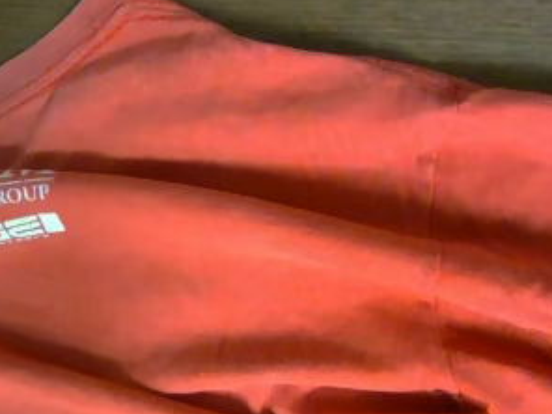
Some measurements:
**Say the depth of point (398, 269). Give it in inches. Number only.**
11.5

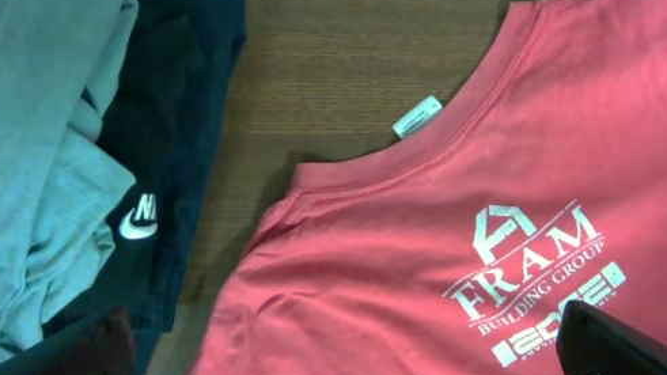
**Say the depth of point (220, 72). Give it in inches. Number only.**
9.7

